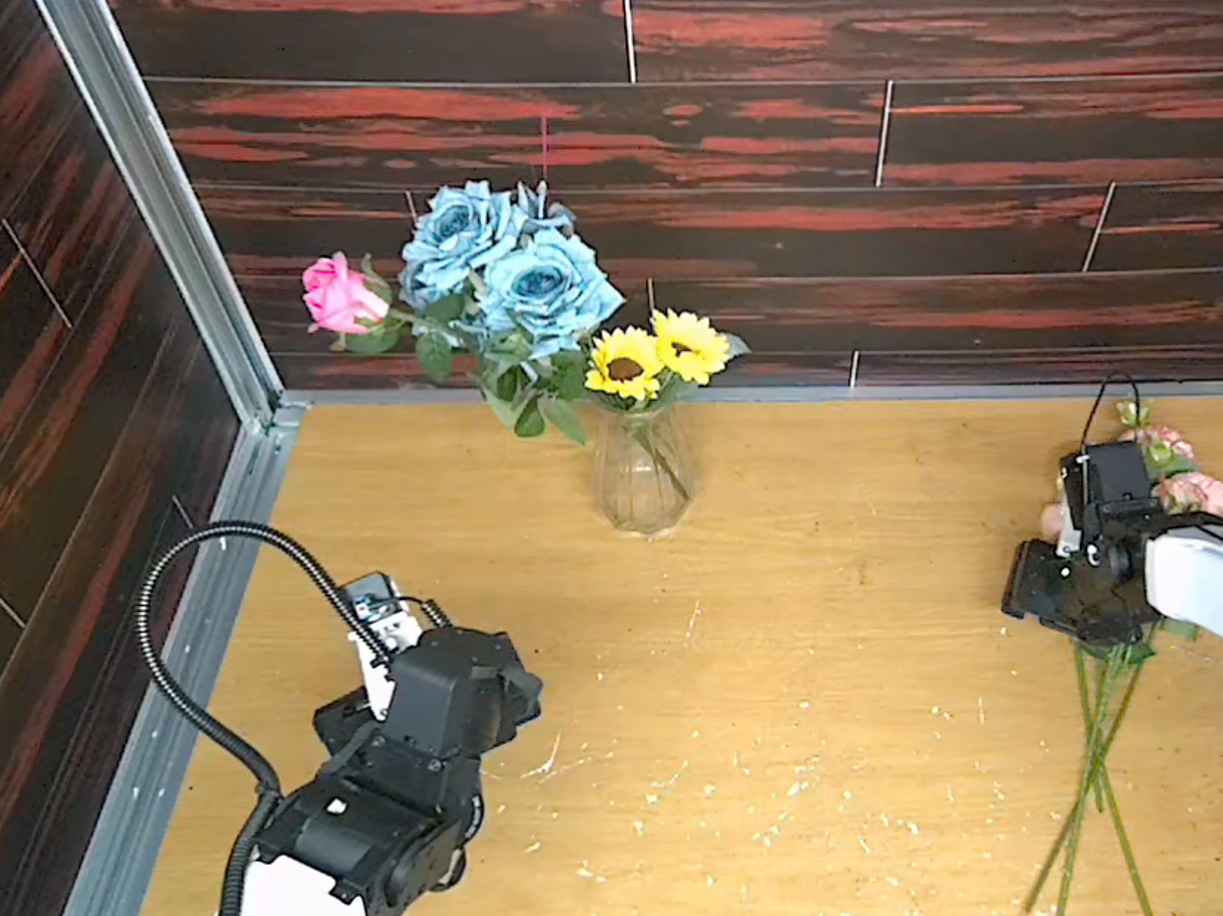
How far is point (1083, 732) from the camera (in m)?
0.957
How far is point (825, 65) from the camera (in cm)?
93.6
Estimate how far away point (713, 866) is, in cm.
89.2
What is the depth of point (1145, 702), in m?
0.990
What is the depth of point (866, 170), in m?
1.021
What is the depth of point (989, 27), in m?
0.908
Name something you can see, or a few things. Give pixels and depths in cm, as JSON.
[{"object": "yellow sunflower small", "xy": [692, 345], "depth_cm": 96.0}, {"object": "yellow sunflower large", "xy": [623, 362], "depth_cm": 97.4}, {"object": "magenta rose", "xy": [340, 298], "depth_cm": 74.4}]
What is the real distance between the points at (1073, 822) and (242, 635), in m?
0.787
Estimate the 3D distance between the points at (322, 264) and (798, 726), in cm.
54.9
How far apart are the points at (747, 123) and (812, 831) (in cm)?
62.7
